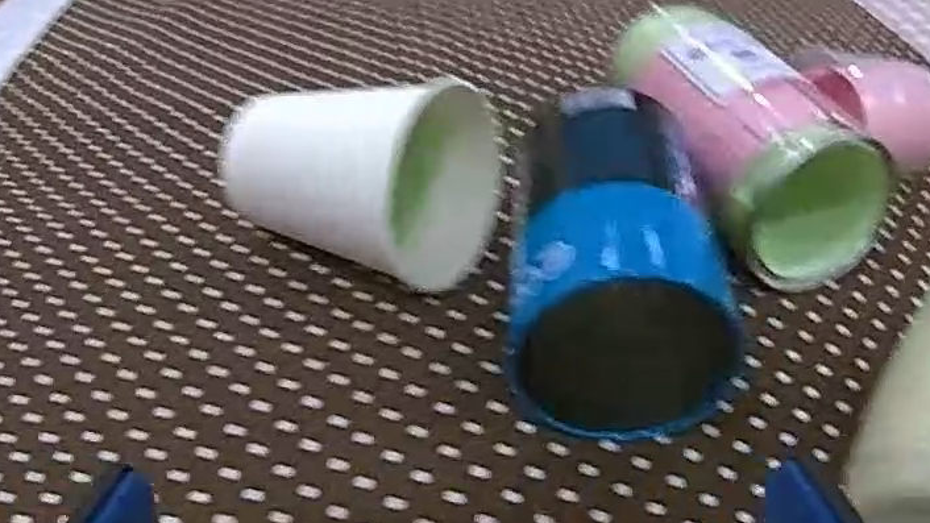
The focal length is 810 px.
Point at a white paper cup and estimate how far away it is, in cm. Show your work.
Pixel: (365, 183)
Opposite edges: (330, 253), (399, 84)
Size in the image = √((399 - 330)² + (253 - 84)²) = 183 px
Physical size ≈ 6.1 cm
Distance = focal length · physical size / size in the image = 810 · 6.1 / 183 = 27.0 cm
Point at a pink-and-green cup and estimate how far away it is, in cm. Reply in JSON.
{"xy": [760, 157], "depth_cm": 26.4}
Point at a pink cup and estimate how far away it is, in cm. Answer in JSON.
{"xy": [879, 104], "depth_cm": 29.8}
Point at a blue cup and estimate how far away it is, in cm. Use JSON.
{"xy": [615, 282], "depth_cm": 20.3}
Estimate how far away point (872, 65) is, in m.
0.32
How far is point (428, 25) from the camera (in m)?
0.48
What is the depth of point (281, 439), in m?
0.23
